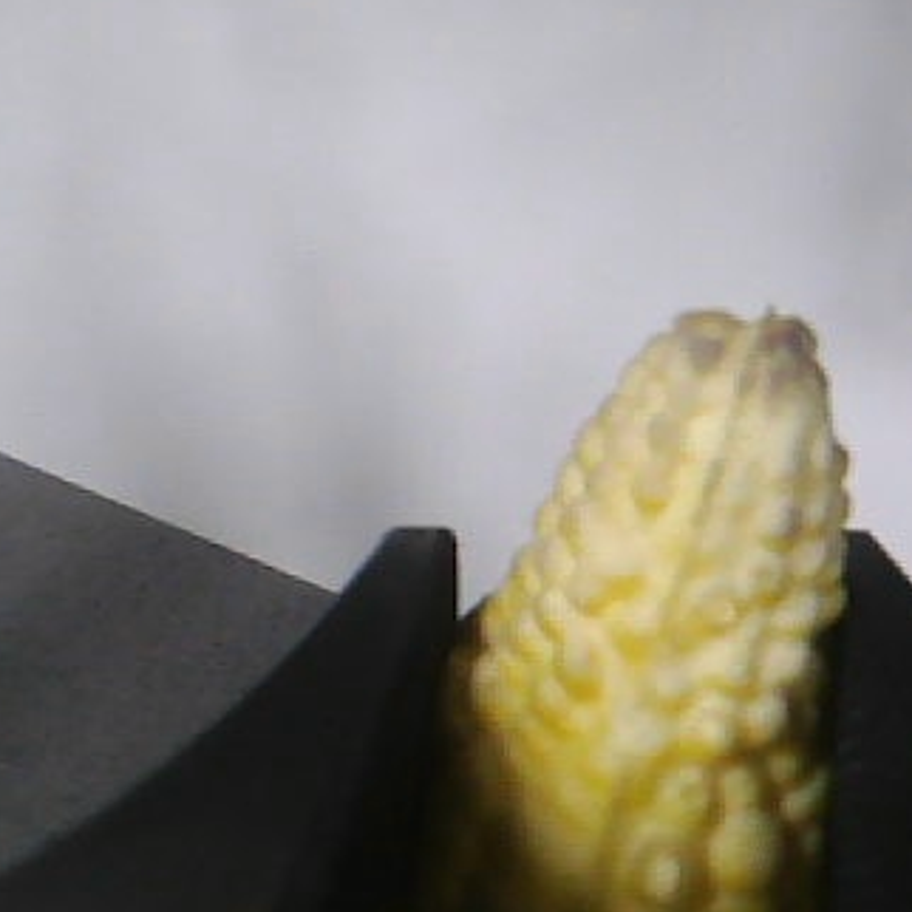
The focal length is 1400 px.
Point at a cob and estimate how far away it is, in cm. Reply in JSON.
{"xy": [624, 851], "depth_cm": 8.3}
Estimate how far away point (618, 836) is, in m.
0.083
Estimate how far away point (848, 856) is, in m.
0.073
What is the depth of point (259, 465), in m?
0.752
